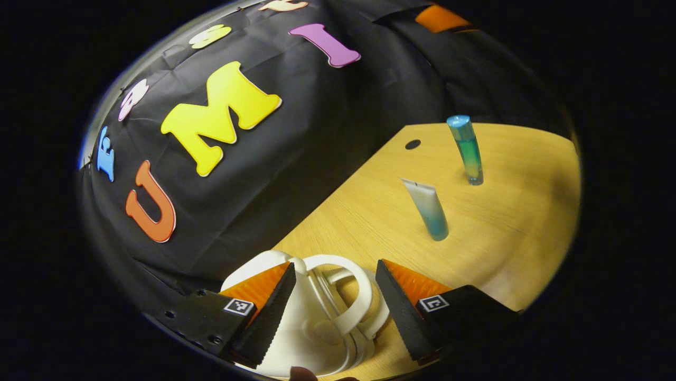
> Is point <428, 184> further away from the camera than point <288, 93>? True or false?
false
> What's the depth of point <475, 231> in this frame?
roughly 0.187 metres
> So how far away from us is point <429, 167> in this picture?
roughly 0.366 metres
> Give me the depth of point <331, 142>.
roughly 0.504 metres
